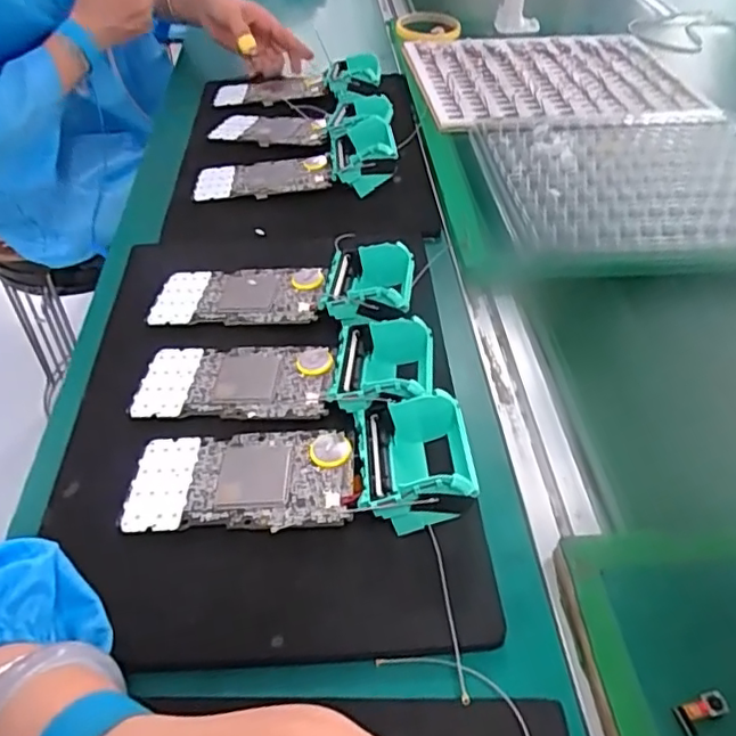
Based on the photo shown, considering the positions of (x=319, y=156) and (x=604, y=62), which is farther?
(x=604, y=62)

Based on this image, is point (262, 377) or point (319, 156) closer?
point (262, 377)

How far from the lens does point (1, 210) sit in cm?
83.2

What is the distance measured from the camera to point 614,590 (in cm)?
32.6

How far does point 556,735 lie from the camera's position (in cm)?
29.0

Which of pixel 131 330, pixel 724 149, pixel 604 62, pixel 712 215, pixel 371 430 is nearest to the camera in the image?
pixel 371 430

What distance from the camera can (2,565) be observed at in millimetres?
280

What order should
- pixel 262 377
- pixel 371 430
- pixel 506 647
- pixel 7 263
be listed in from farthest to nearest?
pixel 7 263 > pixel 262 377 > pixel 371 430 > pixel 506 647

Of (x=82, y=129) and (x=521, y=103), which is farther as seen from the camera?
(x=82, y=129)

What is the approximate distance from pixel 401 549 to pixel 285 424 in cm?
10.4

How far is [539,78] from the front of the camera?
76.9 centimetres

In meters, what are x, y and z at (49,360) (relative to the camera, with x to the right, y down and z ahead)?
(-0.559, -0.014, 1.115)

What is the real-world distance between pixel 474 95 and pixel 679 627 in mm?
603

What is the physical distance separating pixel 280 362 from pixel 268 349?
0.02 m

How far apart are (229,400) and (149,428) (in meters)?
0.05

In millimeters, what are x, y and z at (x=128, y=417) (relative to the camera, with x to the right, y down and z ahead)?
(-155, 32, 414)

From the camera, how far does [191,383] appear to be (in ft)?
1.41

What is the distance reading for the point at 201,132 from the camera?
2.323 ft

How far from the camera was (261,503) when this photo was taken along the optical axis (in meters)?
0.36

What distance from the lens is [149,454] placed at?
39.2cm

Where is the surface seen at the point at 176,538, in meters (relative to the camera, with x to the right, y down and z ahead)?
(-0.106, 0.093, 0.355)

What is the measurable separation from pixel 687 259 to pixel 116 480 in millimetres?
462

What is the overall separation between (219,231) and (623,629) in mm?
442
